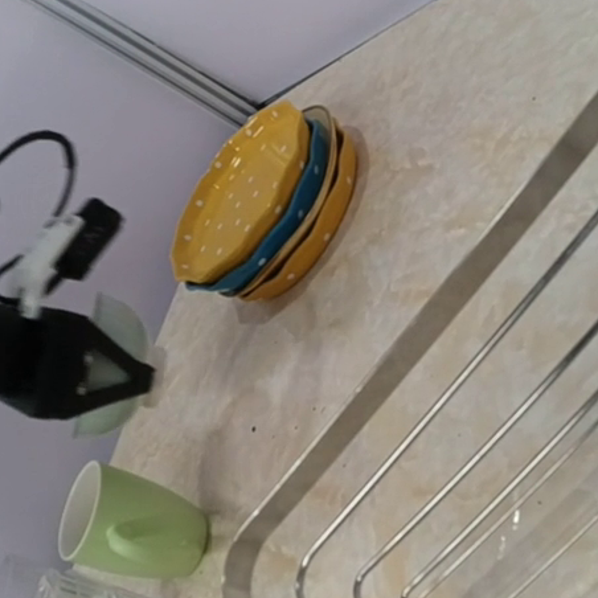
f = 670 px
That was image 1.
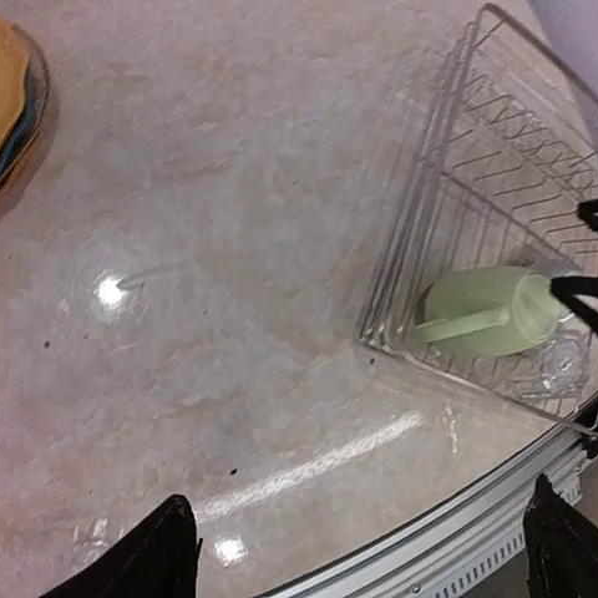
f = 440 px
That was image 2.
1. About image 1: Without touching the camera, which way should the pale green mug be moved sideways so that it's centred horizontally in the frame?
Right.
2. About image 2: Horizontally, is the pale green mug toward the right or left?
Right.
